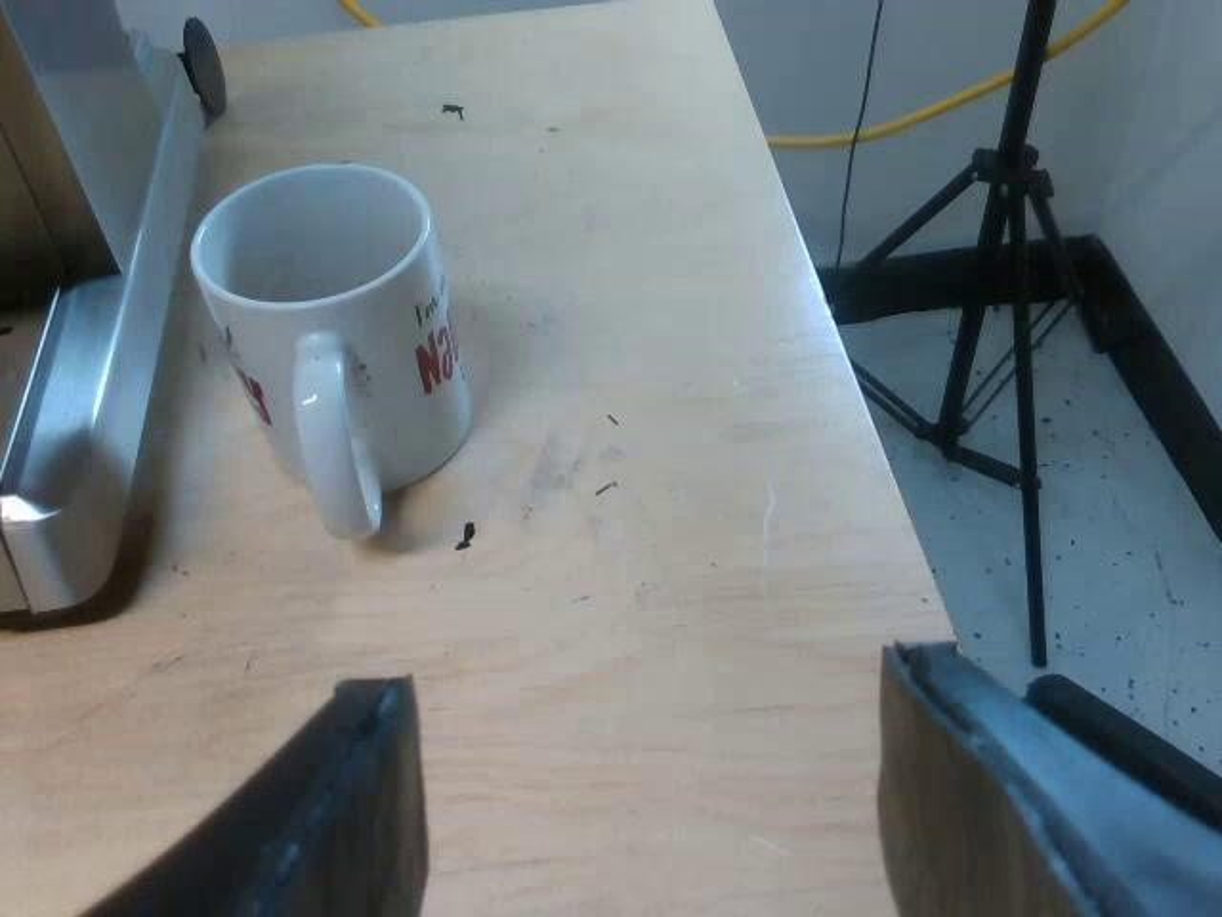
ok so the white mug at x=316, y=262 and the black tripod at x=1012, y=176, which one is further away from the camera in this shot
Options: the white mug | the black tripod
the black tripod
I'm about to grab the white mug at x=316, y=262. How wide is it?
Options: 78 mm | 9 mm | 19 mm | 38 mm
78 mm
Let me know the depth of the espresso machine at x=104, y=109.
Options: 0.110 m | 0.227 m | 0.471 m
0.471 m
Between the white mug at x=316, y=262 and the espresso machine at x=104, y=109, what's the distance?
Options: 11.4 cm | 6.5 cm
11.4 cm
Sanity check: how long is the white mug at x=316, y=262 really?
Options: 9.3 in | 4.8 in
4.8 in
